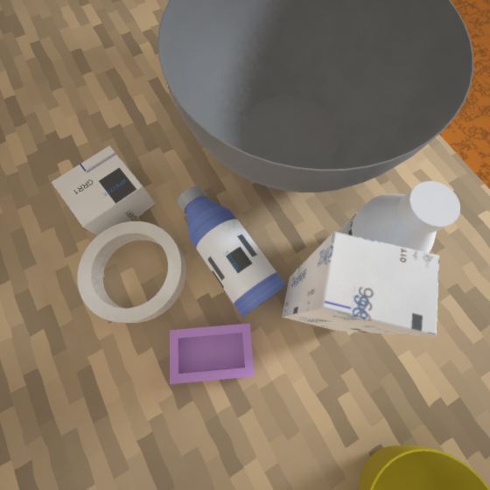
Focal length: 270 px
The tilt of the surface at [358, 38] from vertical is 28°.
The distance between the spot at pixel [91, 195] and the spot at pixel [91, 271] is 8 centimetres.
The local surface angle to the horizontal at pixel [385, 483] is 0°.
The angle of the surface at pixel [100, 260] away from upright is 0°.
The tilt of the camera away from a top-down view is 17°.
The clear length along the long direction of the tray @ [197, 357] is 6 centimetres.
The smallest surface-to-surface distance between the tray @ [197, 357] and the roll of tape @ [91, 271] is 2 centimetres.
